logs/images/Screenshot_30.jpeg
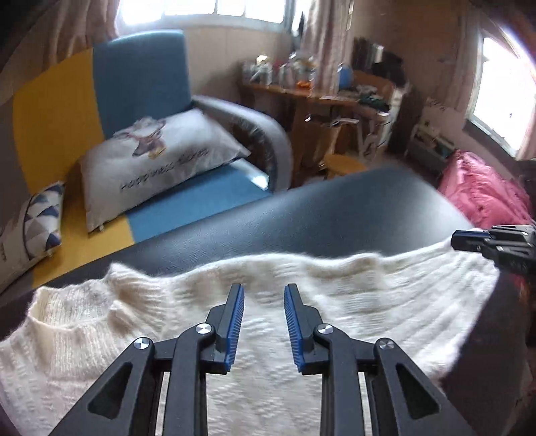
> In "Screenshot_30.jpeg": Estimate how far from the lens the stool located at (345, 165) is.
99.8cm
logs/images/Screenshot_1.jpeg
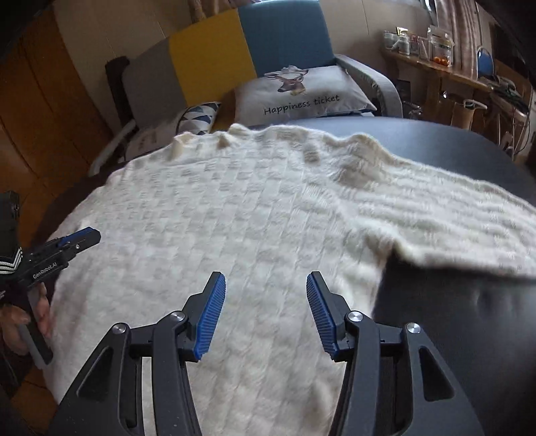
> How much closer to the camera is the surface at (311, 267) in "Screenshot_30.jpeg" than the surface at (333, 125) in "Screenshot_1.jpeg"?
11.9cm
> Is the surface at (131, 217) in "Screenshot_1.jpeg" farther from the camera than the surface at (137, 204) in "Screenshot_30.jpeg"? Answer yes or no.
No
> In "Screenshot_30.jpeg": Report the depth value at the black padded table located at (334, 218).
23.2cm
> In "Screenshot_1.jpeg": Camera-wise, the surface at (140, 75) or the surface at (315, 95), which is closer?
The surface at (315, 95)
